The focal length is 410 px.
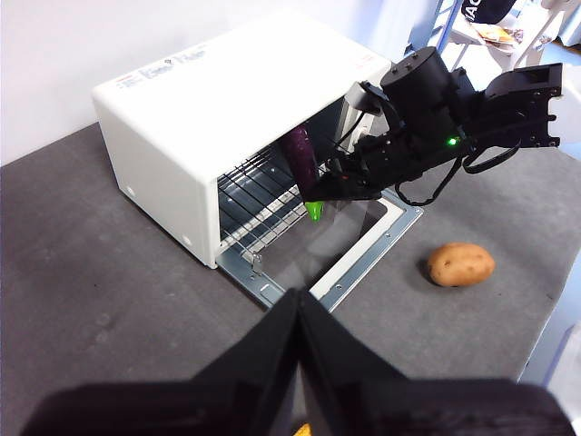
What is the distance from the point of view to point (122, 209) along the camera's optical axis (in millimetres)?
636

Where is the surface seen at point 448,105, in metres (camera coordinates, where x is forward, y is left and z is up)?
(0.397, -0.145, 0.108)

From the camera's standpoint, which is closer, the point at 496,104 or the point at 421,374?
the point at 496,104

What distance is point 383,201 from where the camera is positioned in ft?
2.142

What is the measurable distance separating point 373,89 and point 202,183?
21.7 centimetres

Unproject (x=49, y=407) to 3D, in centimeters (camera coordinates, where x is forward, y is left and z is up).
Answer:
(5.4, 3.2, -2.5)

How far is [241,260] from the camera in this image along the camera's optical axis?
555 mm

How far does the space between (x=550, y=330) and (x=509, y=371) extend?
107mm

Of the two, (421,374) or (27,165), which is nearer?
(421,374)

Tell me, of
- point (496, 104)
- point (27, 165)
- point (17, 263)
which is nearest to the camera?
point (496, 104)

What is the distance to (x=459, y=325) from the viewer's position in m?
0.577

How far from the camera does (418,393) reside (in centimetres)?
5.4

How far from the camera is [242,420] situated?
0.198ft

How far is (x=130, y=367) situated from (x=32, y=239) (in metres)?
0.248

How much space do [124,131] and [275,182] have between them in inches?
10.20

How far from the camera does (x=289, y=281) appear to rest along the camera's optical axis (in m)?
0.590

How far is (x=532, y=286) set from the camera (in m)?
0.631

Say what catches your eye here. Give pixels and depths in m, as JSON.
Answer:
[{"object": "dark purple eggplant", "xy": [300, 157], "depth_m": 0.549}, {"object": "brown potato", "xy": [462, 263], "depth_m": 0.579}, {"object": "cream-white oven", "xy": [213, 119], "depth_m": 0.474}]
